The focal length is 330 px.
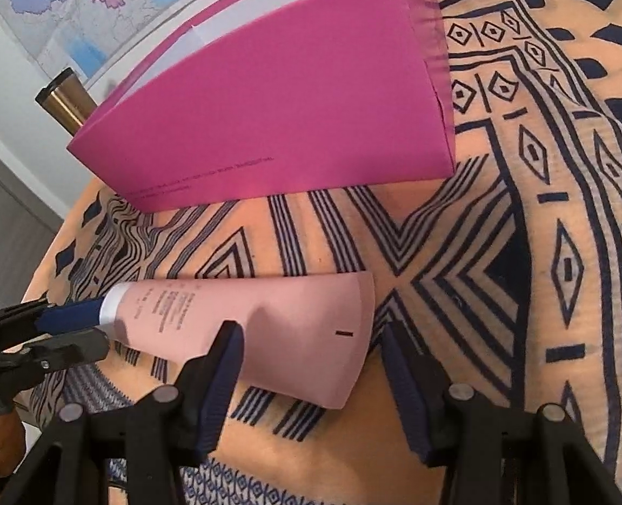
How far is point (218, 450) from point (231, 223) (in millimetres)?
142

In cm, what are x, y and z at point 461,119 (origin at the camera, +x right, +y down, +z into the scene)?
(9.0, -7.9, 17.3)

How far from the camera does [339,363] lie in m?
0.120

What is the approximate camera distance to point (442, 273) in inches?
5.06

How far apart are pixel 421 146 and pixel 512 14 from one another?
0.754ft

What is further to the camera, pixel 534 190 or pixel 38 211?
pixel 38 211

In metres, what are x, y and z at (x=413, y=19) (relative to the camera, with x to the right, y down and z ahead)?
(0.037, -0.084, 0.094)

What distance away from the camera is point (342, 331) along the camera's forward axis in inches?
4.97

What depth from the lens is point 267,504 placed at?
102 millimetres

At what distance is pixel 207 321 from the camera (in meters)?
0.144

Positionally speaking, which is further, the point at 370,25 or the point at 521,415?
the point at 370,25

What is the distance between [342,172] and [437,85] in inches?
2.75

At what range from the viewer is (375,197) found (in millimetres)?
171

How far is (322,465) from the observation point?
10.5 cm

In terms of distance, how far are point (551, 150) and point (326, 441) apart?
16.6 cm

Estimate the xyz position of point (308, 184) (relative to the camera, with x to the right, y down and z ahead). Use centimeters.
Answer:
(-0.1, -4.0, 19.3)

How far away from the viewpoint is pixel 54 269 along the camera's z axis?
363 millimetres

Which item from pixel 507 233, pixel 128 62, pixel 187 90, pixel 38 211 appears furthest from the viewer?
pixel 38 211

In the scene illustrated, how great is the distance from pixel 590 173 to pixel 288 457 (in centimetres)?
18.2

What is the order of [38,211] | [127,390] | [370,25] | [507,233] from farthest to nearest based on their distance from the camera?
[38,211] > [127,390] > [507,233] > [370,25]

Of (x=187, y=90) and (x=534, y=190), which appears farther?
(x=187, y=90)

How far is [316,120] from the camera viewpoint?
14.8cm
